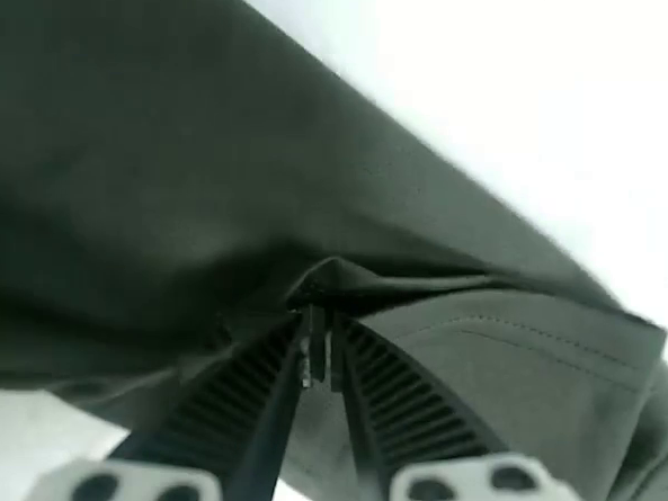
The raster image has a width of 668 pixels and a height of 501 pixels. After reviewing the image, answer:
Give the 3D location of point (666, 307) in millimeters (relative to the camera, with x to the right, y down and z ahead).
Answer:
(109, 19, 164)

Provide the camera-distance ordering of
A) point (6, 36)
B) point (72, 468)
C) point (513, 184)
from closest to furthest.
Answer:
point (72, 468), point (6, 36), point (513, 184)

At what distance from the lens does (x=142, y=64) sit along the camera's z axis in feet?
0.42

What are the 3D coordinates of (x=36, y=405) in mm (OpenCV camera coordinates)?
(-95, 50, 166)

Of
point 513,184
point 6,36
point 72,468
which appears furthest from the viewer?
point 513,184

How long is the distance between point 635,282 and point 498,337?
0.165 ft

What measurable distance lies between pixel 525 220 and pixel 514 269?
0.052 ft

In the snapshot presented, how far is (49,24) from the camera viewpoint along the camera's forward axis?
0.12 metres

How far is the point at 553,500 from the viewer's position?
0.07m

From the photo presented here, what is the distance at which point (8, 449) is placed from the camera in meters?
0.17

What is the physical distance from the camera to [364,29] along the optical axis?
141 mm

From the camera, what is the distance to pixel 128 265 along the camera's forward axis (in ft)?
0.47

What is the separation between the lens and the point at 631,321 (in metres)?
0.16

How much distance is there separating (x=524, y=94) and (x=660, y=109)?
0.138 ft

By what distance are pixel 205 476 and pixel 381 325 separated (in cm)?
7.9

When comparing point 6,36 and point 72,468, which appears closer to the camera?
point 72,468

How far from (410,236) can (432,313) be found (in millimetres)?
24

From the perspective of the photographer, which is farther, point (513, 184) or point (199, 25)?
point (513, 184)

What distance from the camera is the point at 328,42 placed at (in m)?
0.14

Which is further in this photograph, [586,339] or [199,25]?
[586,339]

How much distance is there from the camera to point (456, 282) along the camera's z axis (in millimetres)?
149

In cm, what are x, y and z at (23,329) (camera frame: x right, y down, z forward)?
(-8.6, 2.2, 14.4)

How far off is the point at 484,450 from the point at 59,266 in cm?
11.9
